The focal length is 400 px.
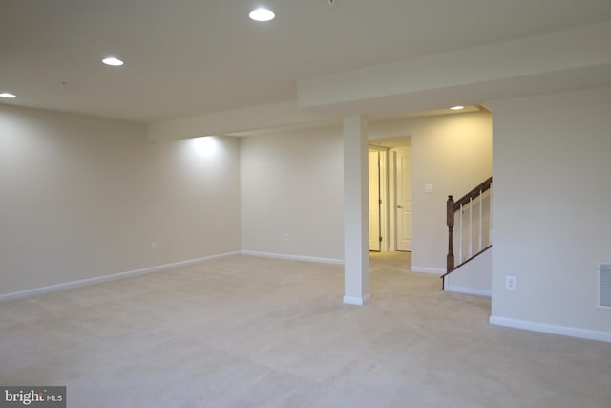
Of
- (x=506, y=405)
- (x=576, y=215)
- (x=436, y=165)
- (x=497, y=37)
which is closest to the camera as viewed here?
(x=506, y=405)

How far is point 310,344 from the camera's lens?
3.26 m

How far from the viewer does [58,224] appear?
5180mm

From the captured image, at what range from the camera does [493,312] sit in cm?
372

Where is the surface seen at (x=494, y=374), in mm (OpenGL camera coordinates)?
(1257, -1133, -2699)

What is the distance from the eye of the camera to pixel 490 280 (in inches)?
184

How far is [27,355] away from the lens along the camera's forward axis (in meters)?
3.13

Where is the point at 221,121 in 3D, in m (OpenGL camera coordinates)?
(-1.11, 1.09, -5.36)

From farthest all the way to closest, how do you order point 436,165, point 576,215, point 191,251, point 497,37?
1. point 191,251
2. point 436,165
3. point 576,215
4. point 497,37

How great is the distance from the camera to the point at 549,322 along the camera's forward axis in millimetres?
3479

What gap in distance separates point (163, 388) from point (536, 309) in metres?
3.08

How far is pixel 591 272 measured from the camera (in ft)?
10.9

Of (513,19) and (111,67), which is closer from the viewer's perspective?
(513,19)

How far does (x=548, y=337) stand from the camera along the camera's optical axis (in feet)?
11.0

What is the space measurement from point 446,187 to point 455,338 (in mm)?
2823

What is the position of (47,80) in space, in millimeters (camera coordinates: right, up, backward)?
(-2369, 1130, -3715)

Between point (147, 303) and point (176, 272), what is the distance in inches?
66.2

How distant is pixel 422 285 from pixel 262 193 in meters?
3.57

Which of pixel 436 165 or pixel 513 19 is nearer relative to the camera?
pixel 513 19

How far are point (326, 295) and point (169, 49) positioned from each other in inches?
121

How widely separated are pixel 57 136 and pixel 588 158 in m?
5.79

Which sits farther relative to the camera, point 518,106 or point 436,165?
point 436,165

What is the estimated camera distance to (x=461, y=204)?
5.18 m
